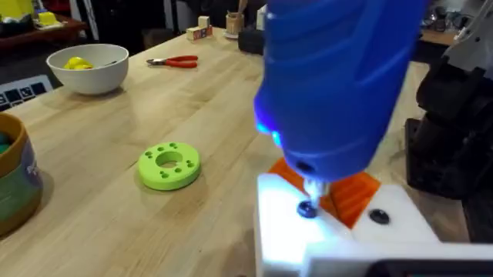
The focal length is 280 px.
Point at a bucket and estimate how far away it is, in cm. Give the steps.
Location: (15, 181)
Opposite edges: (21, 122), (21, 225)
Apparent size = 225 − 122 = 103 px
Actual size ≈ 12.0 cm
Depth = focal length × actual size / apparent size = 280 × 12.0 / 103 = 32.6 cm
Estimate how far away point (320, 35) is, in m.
0.093
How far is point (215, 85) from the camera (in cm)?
65.7
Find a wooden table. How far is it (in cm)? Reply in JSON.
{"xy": [116, 124], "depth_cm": 51.0}
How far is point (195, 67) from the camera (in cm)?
74.0
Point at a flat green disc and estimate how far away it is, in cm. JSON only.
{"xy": [170, 165], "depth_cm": 42.0}
